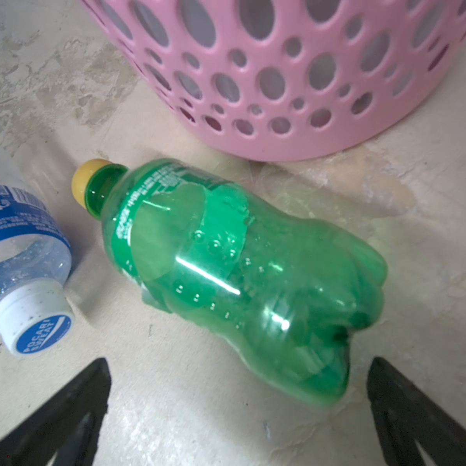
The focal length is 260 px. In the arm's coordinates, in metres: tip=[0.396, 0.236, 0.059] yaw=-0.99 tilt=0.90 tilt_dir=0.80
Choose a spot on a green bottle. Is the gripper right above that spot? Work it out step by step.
Green bottle: at (259, 299)
Where the gripper would land: (258, 372)
Offset right in the picture ≈ 0.013 m
Offset up in the picture ≈ 0.023 m
Picture right, in the arm's axes = (cos(yaw), sin(yaw)) = (cos(-0.99), sin(-0.99)) = (0.549, -0.836)
Picture up, in the arm's axes = (-sin(yaw), cos(yaw)) = (0.836, 0.549)
Move = offset right × picture right + offset up × picture up = 0.013 × (0.549, -0.836) + 0.023 × (0.836, 0.549) = (0.026, 0.002) m
Goal = tip + move = (0.396, 0.236) + (0.026, 0.002) = (0.422, 0.238) m
Length of the move = √(0.026² + 0.002²) = 0.026 m
Lined up (within 0.02 m)? 0.026 ≥ 0.02, so no
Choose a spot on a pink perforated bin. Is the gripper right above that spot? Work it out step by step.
Pink perforated bin: at (286, 80)
Where the gripper would land: (258, 372)
Offset right in the picture ≈ 0.028 m
Offset up in the picture ≈ 0.093 m
Picture right, in the arm's axes = (cos(yaw), sin(yaw)) = (cos(-0.99), sin(-0.99)) = (0.549, -0.836)
Picture up, in the arm's axes = (-sin(yaw), cos(yaw)) = (0.836, 0.549)
Move = offset right × picture right + offset up × picture up = 0.028 × (0.549, -0.836) + 0.093 × (0.836, 0.549) = (0.093, 0.028) m
Goal = tip + move = (0.396, 0.236) + (0.093, 0.028) = (0.489, 0.264) m
Length of the move = √(0.093² + 0.028²) = 0.097 m
Lined up (within 0.02 m)? 0.097 ≥ 0.02, so no
